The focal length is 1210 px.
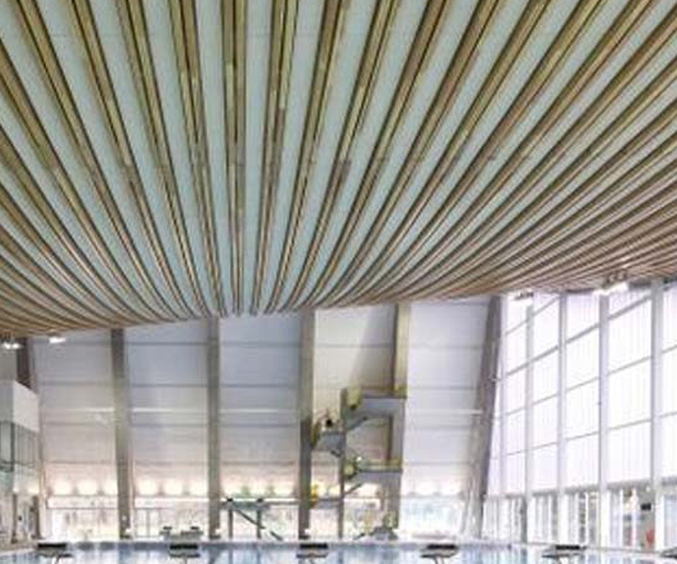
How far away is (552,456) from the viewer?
105 feet

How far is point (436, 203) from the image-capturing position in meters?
13.1

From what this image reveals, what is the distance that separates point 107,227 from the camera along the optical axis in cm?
1365

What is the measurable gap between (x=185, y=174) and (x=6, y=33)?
3982mm

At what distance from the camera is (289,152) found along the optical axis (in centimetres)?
1055

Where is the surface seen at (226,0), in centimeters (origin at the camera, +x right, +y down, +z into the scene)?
(-64, -162, 694)

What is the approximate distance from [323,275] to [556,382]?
14302 millimetres

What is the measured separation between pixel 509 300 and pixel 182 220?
843 inches

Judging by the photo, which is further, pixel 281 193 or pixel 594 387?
pixel 594 387

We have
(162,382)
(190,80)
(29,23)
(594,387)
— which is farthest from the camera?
(162,382)

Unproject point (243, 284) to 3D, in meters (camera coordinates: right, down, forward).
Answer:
(-1.49, 0.04, 18.79)

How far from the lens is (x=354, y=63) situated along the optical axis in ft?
27.4

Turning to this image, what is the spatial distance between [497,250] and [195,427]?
20.5 m

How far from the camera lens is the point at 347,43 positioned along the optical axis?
792 centimetres

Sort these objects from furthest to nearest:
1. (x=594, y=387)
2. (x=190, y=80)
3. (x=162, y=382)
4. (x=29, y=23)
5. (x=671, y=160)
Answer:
1. (x=162, y=382)
2. (x=594, y=387)
3. (x=671, y=160)
4. (x=190, y=80)
5. (x=29, y=23)

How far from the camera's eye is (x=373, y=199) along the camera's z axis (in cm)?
1273

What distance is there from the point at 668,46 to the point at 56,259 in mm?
9297

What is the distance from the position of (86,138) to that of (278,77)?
7.16 feet

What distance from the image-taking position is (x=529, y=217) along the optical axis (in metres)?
14.0

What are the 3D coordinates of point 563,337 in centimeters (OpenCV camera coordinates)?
(552, 136, 3023)

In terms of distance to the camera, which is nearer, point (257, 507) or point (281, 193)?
point (281, 193)

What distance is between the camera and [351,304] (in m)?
23.6

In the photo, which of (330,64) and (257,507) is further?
(257,507)
